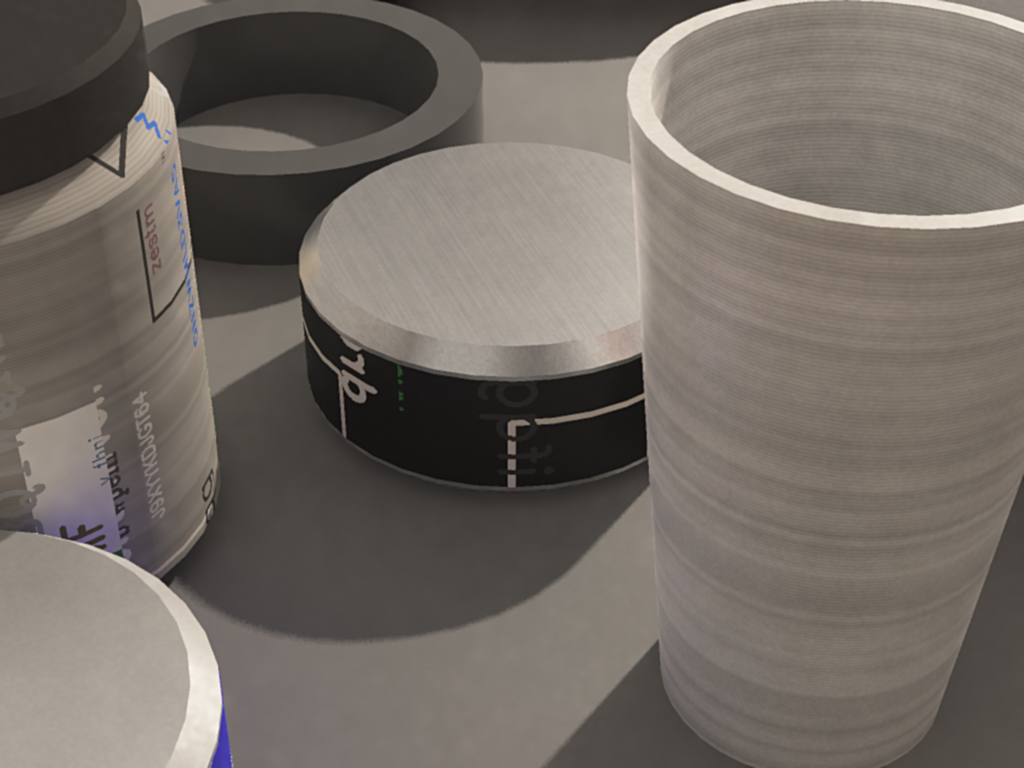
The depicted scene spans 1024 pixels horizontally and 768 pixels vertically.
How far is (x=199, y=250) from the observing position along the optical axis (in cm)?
40.2

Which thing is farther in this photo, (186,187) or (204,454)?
(186,187)

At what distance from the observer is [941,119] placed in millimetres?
262

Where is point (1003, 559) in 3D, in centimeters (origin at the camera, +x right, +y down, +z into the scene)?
(9.1, 3.3, 32.0)

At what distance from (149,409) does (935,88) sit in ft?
0.448

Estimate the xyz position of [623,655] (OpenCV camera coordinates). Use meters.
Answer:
(0.019, 0.047, 0.300)

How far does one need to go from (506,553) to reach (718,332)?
4.14 inches

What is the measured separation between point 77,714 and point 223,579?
0.075 m

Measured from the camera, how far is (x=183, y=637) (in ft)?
0.836

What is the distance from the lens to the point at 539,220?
350 millimetres

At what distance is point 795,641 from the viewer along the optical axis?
25.7 cm

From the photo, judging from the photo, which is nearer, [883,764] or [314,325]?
[883,764]

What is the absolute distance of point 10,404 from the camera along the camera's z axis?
0.268m

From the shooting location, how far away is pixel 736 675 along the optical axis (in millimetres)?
268

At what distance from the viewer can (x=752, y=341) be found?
0.224 meters

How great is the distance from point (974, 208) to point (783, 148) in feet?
0.100

